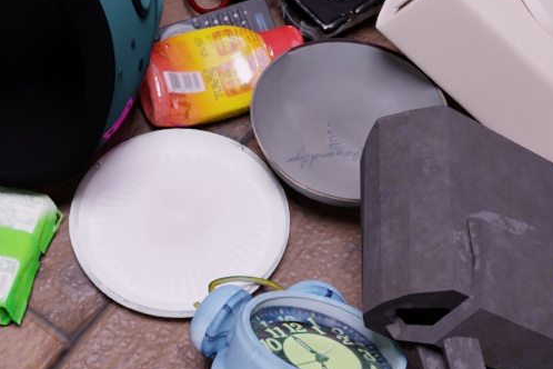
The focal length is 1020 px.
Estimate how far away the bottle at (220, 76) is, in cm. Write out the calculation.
Edge pixels: (143, 80), (302, 42)
Real span ≈ 12.8 cm
Span in the image = √((302 - 143)² + (80 - 42)²) = 163 px
Distance = focal length × real span / span in the image = 1020 × 12.8 / 163 = 80.1 cm
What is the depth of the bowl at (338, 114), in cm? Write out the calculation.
Edge pixels: (395, 52), (282, 181)
Real span ≈ 12.7 cm
Span in the image = √((395 - 282)² + (181 - 52)²) = 171 px
Distance = focal length × real span / span in the image = 1020 × 12.7 / 171 = 75.8 cm
